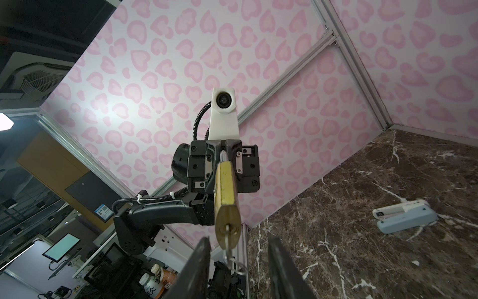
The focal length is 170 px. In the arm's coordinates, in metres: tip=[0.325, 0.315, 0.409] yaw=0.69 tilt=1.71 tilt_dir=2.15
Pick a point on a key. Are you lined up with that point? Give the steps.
Key: pixel (227, 242)
Spot straight below the gripper: below the image
Error right in the image: about -0.012 m
Error up in the image: about 0.015 m
Image right, in the arm's axes = (cos(yaw), sin(yaw)) = (cos(0.69), sin(0.69)) = (0.771, 0.637)
Image up, in the arm's axes = (-sin(yaw), cos(yaw)) = (-0.637, 0.771)
Move = error right * image right + error up * image up = -0.012 * (0.771, 0.637) + 0.015 * (-0.637, 0.771) = (-0.019, 0.004) m
Goal = tip + move = (0.325, 0.315) + (-0.019, 0.004) = (0.306, 0.319) m
Distance to move = sqrt((-0.019)^2 + 0.004^2) = 0.019 m
Lined up (within 0.02 m)? 0.019 < 0.02, so yes
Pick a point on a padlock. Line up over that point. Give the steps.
Padlock: pixel (227, 197)
Spot straight below the gripper: below the image
Error right in the image: about 0.009 m
Error up in the image: about 0.013 m
Image right, in the arm's axes = (cos(yaw), sin(yaw)) = (cos(0.69), sin(0.69)) = (0.771, 0.637)
Image up, in the arm's axes = (-sin(yaw), cos(yaw)) = (-0.637, 0.771)
Move = error right * image right + error up * image up = 0.009 * (0.771, 0.637) + 0.013 * (-0.637, 0.771) = (-0.001, 0.016) m
Goal = tip + move = (0.325, 0.315) + (-0.001, 0.016) = (0.324, 0.331) m
Distance to move = sqrt((-0.001)^2 + 0.016^2) = 0.016 m
Lined up to begin with (within 0.02 m)? 0.016 < 0.02, so yes
